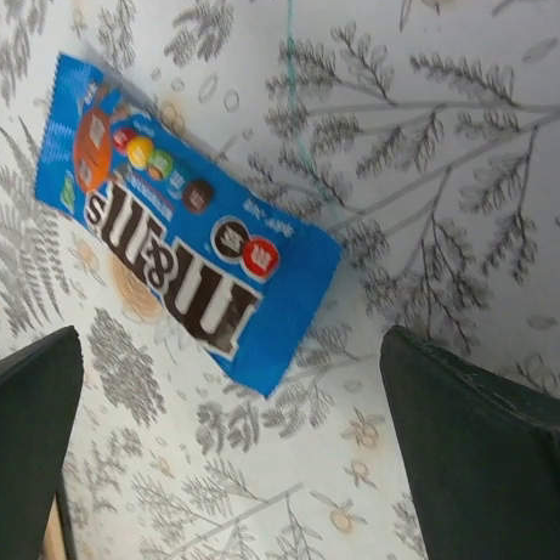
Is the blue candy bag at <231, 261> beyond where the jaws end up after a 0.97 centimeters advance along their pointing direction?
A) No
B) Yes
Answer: B)
